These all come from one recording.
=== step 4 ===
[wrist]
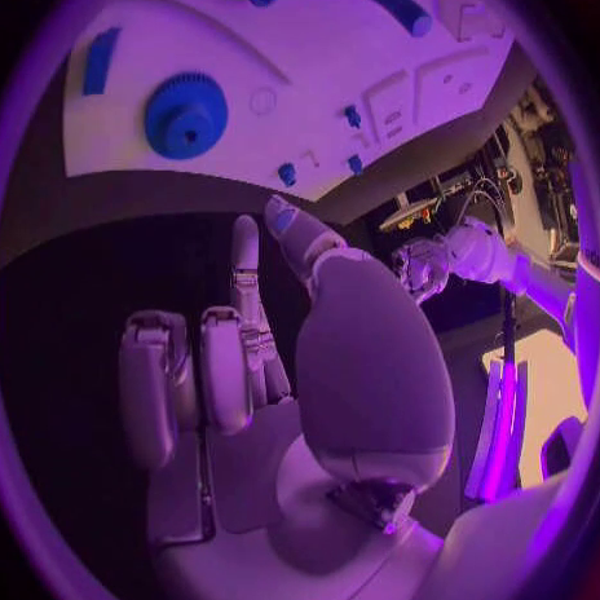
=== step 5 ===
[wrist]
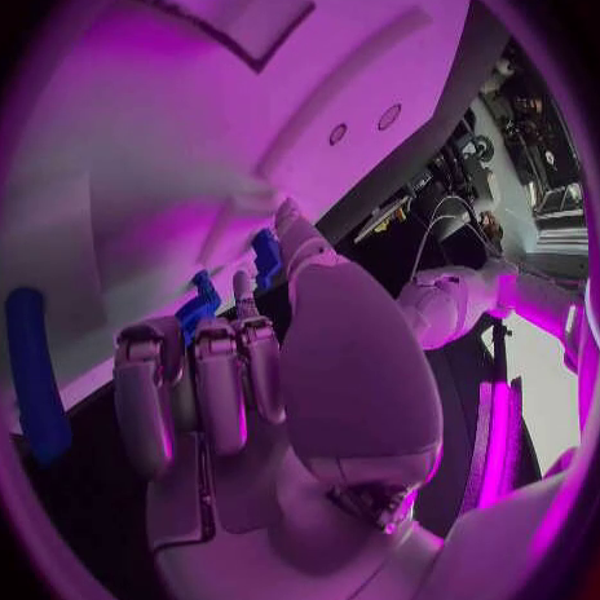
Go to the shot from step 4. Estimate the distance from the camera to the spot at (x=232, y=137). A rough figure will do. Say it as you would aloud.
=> One hundred thirty-one millimetres
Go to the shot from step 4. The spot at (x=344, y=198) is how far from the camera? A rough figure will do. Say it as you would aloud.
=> Four hundred twenty-nine millimetres
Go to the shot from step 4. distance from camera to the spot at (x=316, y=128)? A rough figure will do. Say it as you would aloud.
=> One hundred sixty-four millimetres
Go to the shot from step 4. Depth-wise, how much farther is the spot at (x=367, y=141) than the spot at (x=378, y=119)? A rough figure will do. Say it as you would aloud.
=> Fifty-four millimetres
